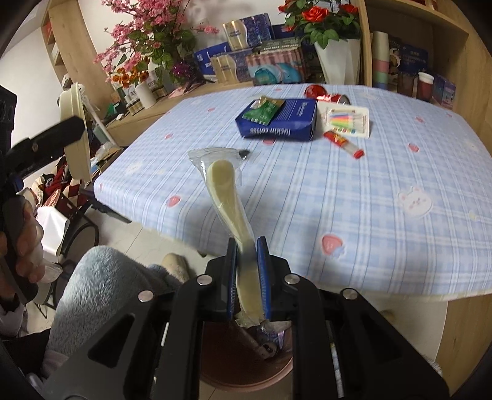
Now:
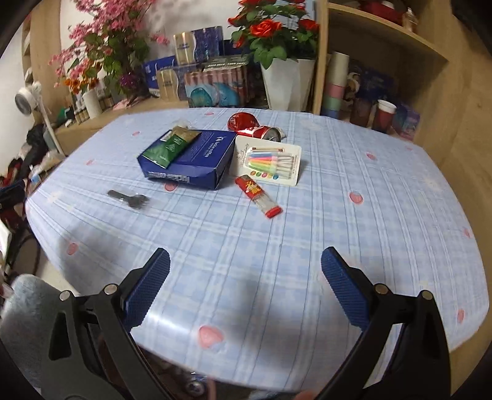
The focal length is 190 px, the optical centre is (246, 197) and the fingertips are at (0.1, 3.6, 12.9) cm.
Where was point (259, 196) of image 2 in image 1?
[346, 143]
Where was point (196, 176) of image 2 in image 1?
[295, 129]
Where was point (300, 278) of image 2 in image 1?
[387, 198]
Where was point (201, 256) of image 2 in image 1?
[312, 186]
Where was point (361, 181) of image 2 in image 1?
[415, 137]
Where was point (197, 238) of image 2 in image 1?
[305, 175]
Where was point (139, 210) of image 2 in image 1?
[245, 160]
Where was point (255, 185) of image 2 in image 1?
[340, 136]
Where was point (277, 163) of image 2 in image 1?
[353, 121]
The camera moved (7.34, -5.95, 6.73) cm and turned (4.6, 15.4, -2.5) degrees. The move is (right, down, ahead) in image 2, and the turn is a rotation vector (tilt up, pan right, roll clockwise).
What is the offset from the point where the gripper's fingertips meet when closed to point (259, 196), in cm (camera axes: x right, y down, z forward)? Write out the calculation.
In image 1: (346, 143)
Lens distortion: too large to triangulate
Estimated depth ≈ 26.3 cm
Right of the camera = (x − centre x) × depth ÷ focal length = (259 − 246) × 26.3 ÷ 190 = 1.8 cm
Down from the camera = (y − centre y) × depth ÷ focal length = (196 − 197) × 26.3 ÷ 190 = -0.1 cm
Offset = (right, down, depth) − fingertips = (1.8, -0.1, 26.3) − (0.1, 3.6, 12.9) = (1.7, -3.7, 13.4) cm
If I closed now, would that point be between the fingertips? no
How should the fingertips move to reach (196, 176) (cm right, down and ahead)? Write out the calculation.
In image 1: (295, 129)
Lens distortion: too large to triangulate
Estimated depth ≈ 25.4 cm
Right of the camera ≈ -6.9 cm
Down from the camera ≈ -2.9 cm
Offset = (right, down, depth) − fingertips = (-6.9, -2.9, 25.4) − (0.1, 3.6, 12.9) = (-7.0, -6.5, 12.5) cm
If I closed now, would that point be between the fingertips? no
